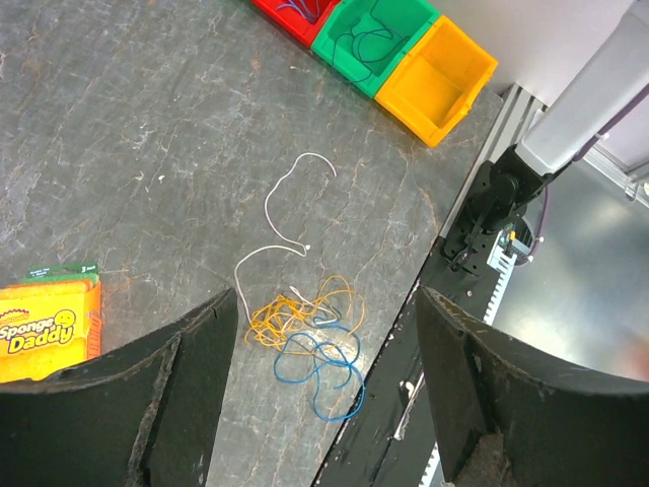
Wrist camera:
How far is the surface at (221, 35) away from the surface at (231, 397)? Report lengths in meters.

Approximately 0.506m

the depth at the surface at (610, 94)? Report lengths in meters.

Approximately 0.385m

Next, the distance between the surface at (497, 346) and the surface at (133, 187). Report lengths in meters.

Approximately 0.489m

